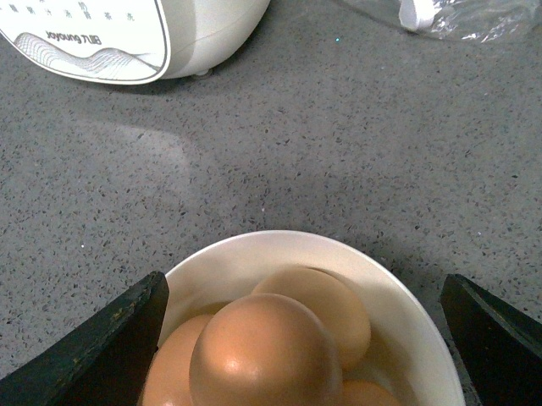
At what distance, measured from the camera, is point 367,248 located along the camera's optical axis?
18.4 centimetres

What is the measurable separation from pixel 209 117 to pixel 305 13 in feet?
0.518

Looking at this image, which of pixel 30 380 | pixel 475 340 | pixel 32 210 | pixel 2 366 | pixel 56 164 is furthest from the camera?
pixel 56 164

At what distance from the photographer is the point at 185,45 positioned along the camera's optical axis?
22.5 centimetres

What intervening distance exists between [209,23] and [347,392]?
0.750 ft

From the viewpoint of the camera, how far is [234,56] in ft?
0.964

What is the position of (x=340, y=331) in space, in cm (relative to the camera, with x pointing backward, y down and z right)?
(-12.1, 4.5, 2.5)

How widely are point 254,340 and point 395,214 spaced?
140 millimetres

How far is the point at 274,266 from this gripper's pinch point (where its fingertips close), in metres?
0.041

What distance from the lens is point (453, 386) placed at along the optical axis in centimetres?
10.3

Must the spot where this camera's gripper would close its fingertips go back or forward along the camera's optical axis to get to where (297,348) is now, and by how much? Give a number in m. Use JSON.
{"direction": "back", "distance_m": 0.020}

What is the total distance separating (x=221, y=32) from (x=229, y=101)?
0.048 metres

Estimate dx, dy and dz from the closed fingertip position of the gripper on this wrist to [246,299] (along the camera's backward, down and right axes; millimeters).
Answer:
(9, 3, -15)

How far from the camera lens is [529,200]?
191mm

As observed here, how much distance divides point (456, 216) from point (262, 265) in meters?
0.120

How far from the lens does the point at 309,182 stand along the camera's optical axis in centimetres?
21.2

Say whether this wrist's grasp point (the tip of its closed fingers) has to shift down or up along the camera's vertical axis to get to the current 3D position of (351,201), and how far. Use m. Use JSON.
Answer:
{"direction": "up", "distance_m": 0.026}

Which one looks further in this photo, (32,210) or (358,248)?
(32,210)

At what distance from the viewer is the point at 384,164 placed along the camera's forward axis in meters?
0.215

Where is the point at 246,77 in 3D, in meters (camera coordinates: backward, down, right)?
(-0.276, -0.107, -0.021)

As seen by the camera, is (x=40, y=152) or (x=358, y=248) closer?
(x=358, y=248)

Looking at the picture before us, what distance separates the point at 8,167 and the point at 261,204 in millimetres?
192

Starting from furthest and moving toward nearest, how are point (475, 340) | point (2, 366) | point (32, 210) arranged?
point (32, 210)
point (2, 366)
point (475, 340)

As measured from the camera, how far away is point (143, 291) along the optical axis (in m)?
0.088

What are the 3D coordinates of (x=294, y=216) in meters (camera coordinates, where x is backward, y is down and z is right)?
(-0.200, 0.005, 0.013)

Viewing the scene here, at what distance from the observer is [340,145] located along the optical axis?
22.7cm

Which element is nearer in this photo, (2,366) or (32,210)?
(2,366)
